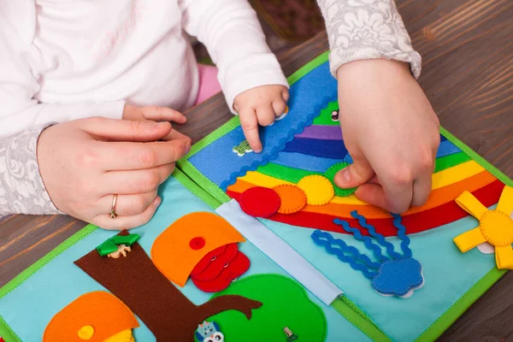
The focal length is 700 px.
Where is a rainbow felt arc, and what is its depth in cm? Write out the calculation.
Position in the image: (324, 215)
Endpoints: (239, 177), (498, 195)
Size in pixels = sqrt((498 - 239)**2 + (195 - 177)**2) = 260 px
Physical size ~ 22.8 cm
Distance from the camera = focal length * physical size / size in pixels = 700 * 22.8 / 260 = 61.4 cm
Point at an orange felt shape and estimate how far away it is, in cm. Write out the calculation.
Position in the image: (191, 244)
Endpoints: (156, 265), (227, 221)
Size in pixels = sqrt((227 - 156)**2 + (265 - 221)**2) = 84 px
Physical size ~ 6.9 cm
Distance from the camera = focal length * physical size / size in pixels = 700 * 6.9 / 84 = 57.5 cm
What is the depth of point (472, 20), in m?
0.734
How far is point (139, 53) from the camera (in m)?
0.725
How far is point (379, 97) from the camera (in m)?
0.551
